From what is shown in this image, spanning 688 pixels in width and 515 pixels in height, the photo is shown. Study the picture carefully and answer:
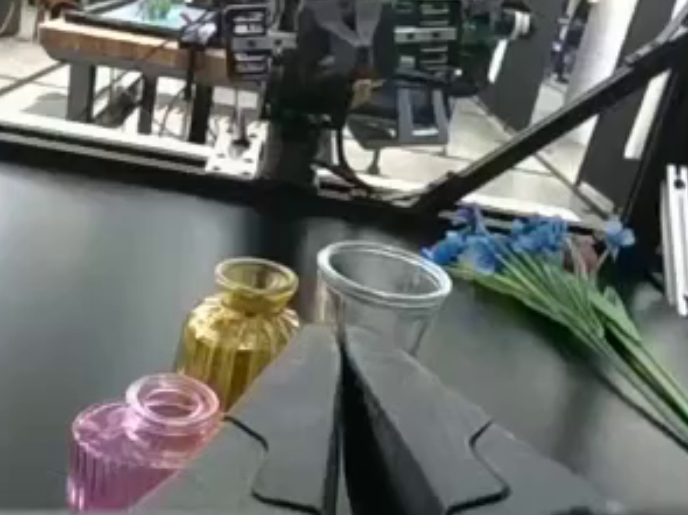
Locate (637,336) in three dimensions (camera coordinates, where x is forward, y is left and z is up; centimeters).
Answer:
(59.7, -22.1, -6.0)

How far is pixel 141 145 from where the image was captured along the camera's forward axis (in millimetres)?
818

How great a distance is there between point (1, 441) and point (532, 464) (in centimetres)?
35.2

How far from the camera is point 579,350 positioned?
1.950 ft

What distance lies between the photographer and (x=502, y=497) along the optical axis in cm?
6.2

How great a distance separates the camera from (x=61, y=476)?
34.7 centimetres

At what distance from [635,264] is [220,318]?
1.953ft

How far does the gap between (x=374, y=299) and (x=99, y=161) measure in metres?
0.581

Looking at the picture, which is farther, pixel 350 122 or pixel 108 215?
pixel 350 122

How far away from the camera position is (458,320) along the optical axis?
599mm

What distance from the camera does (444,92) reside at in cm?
60.1

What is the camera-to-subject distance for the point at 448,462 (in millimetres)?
68

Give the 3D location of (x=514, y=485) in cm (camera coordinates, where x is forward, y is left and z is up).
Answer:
(6.4, -1.4, -1.9)

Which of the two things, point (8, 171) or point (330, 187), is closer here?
point (8, 171)

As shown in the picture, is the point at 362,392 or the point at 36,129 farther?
the point at 36,129

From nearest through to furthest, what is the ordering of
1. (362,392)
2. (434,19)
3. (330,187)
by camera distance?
1. (362,392)
2. (434,19)
3. (330,187)

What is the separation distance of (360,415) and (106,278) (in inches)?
19.04

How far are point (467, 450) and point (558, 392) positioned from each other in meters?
0.478

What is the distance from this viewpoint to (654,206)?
788 millimetres

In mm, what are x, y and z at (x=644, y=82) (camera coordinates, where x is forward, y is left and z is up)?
(751, -289, 170)

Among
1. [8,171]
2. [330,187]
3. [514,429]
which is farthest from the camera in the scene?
[330,187]

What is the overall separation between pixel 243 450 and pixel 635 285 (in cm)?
74.5

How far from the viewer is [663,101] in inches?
30.21
